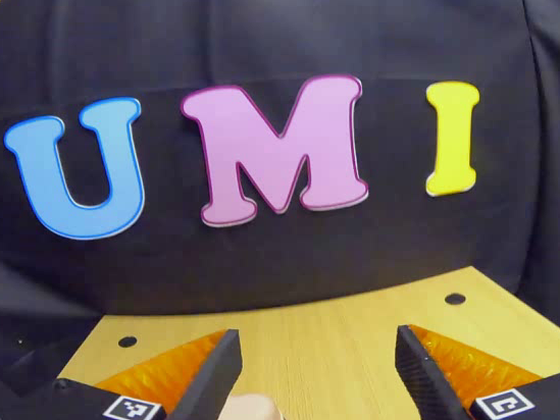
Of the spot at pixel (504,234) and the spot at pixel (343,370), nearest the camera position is the spot at pixel (343,370).
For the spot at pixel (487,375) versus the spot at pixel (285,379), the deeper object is the spot at pixel (285,379).
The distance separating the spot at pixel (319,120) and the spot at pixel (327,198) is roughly 18.8 cm.
